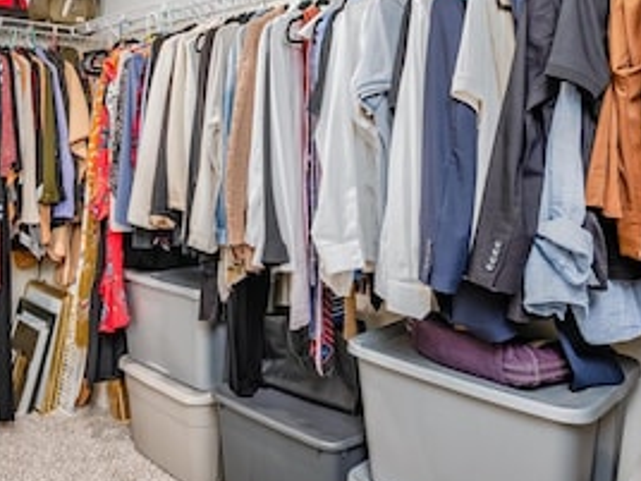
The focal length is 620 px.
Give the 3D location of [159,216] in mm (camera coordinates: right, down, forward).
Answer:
(-542, -85, 2018)

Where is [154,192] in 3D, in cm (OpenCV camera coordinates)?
(-56, -16, 201)

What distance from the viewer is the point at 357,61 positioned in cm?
149

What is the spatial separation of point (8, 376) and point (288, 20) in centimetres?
190

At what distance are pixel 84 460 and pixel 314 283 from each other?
1.28 metres

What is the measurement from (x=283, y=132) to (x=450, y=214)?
21.0 inches

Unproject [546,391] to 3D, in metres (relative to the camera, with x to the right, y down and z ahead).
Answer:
(0.45, 0.30, 1.46)

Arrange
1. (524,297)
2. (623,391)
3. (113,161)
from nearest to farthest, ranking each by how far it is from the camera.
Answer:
(524,297) → (623,391) → (113,161)

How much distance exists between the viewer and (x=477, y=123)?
1319mm

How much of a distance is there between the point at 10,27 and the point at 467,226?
244 centimetres

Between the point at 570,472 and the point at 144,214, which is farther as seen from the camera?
the point at 144,214

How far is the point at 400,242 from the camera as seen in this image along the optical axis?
1.44 meters

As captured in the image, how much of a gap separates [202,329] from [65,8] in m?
1.78

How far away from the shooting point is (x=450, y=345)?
60.5 inches

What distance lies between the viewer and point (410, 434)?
161cm

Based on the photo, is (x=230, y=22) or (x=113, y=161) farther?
(x=113, y=161)

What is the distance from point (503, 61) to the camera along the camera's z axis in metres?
1.31

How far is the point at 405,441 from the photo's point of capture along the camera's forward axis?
5.33 feet

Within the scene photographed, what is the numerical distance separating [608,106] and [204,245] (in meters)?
1.11

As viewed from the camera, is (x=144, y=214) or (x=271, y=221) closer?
(x=271, y=221)

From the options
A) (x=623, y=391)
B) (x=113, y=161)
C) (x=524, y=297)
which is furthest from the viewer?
(x=113, y=161)

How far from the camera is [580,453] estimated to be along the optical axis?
4.71 feet

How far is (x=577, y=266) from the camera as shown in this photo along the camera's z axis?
1.23 metres
